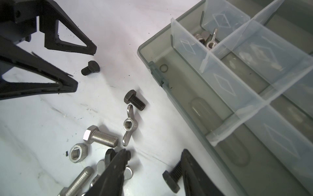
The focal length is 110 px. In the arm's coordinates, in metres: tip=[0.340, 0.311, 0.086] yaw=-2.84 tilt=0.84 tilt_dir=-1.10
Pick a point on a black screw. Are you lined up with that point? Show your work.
Black screw: pixel (170, 178)
Going straight down, the gripper lands at: (160, 146)
Error right in the picture ≈ 0.014 m
Error up in the picture ≈ -0.030 m
Picture right, in the arm's axes = (cos(yaw), sin(yaw)) = (cos(-2.84), sin(-2.84)) = (-0.955, -0.297)
Picture up, in the arm's axes = (-sin(yaw), cos(yaw)) = (0.297, -0.955)
Move = error right × picture right + error up × picture up = 0.014 × (-0.955, -0.297) + (-0.030) × (0.297, -0.955) = (-0.022, 0.024) m
Goal = tip + move = (0.340, 0.311) + (-0.022, 0.024) = (0.318, 0.335) m
Length of the move = √((-0.022)² + 0.024²) = 0.033 m
Lined up (within 0.02 m)? 0.033 ≥ 0.02, so no
